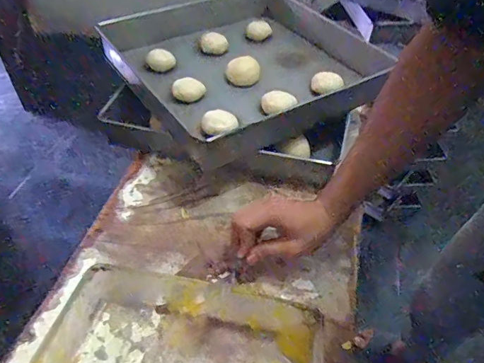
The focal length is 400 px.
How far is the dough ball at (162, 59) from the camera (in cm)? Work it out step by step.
Edges: (145, 61), (176, 61)
Physical size ~ 6.2 cm
Size in the image = 176 - 145 = 31 px
Depth = focal length * physical size / size in the image = 400 * 6.2 / 31 = 80.0 cm
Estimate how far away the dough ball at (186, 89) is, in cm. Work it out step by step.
Edges: (171, 90), (206, 90)
Physical size ~ 6.5 cm
Size in the image = 206 - 171 = 35 px
Depth = focal length * physical size / size in the image = 400 * 6.5 / 35 = 74.3 cm
